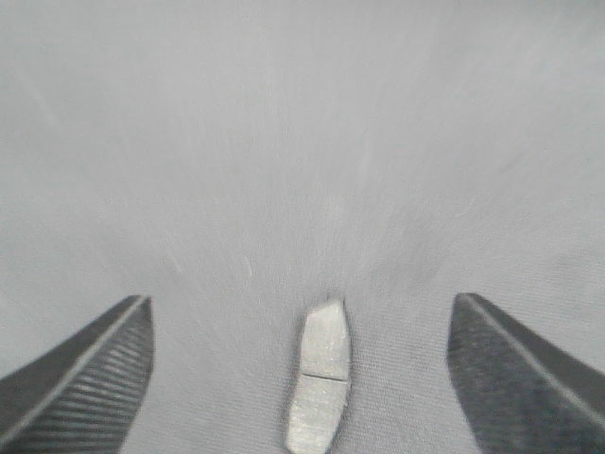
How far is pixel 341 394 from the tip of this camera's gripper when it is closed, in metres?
0.238

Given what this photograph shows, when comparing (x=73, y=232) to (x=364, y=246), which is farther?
(x=73, y=232)

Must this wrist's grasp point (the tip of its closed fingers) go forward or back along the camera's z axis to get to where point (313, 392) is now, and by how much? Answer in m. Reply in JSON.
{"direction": "forward", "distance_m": 0.211}

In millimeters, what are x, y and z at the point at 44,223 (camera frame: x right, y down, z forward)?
(-227, 11, 416)

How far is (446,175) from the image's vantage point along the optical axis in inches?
15.45

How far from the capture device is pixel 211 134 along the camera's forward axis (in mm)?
433

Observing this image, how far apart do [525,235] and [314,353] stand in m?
0.187

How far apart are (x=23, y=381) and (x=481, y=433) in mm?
91

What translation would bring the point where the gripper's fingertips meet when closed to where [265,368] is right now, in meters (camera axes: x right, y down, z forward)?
(-0.028, 0.087, 0.228)

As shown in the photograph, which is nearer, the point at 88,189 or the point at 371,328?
the point at 371,328

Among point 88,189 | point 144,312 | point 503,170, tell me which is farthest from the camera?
point 88,189

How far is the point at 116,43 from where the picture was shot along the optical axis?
1.602ft

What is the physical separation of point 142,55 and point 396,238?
317mm

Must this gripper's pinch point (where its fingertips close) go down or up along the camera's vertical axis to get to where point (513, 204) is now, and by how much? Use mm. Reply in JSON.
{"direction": "up", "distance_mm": 35}

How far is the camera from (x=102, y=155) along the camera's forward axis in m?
0.437

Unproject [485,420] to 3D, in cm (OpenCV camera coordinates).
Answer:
(3.9, 4.5, 10.1)

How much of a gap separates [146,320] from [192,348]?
263 mm

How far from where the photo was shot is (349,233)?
38.2cm

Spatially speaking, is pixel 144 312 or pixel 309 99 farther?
pixel 309 99

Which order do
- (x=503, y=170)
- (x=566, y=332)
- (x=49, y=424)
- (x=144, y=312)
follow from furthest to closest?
1. (x=503, y=170)
2. (x=566, y=332)
3. (x=144, y=312)
4. (x=49, y=424)

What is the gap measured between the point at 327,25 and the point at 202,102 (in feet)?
0.481

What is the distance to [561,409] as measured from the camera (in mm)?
74

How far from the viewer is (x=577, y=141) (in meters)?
0.392

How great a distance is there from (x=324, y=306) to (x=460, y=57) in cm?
26.4

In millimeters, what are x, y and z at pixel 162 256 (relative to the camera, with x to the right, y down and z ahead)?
(-117, 38, 392)

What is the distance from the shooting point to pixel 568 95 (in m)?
0.409

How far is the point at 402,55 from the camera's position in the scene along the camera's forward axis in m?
0.444
